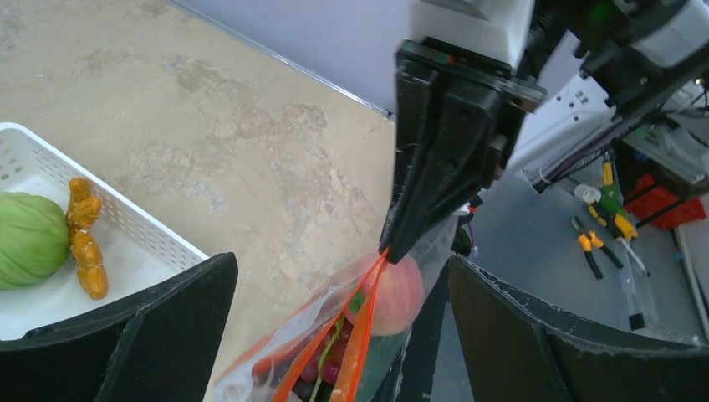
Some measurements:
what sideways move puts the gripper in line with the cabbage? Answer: 30.9 centimeters to the left, more or less.
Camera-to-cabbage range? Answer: Estimated at 34.5 centimeters.
